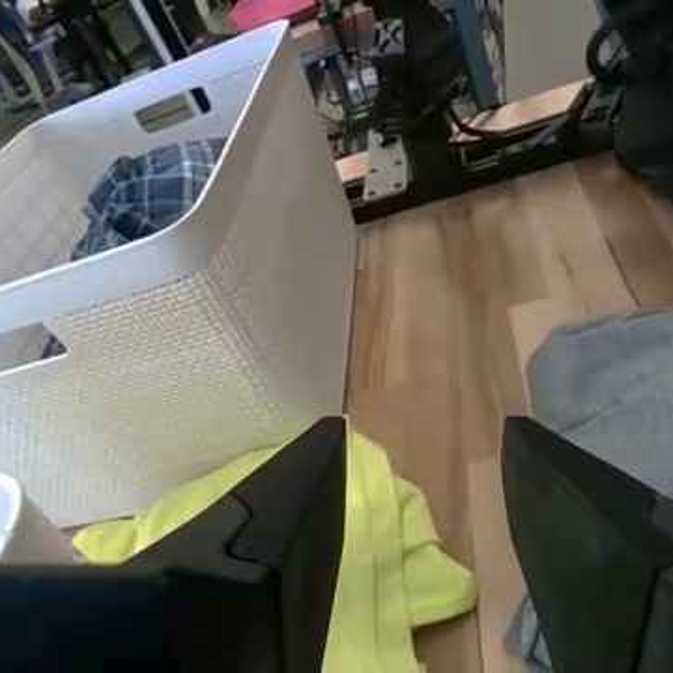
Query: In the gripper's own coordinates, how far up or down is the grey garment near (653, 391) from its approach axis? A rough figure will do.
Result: Down by 3 inches
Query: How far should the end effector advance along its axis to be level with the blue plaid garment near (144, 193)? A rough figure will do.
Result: 13 inches
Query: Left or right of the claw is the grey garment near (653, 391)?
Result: Right
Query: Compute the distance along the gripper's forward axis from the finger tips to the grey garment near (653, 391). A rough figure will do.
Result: 8 inches
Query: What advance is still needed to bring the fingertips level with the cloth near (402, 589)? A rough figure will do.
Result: 6 inches
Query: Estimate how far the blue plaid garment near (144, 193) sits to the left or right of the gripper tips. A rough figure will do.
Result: Left by 7 inches
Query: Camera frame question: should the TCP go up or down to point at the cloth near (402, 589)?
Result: Down
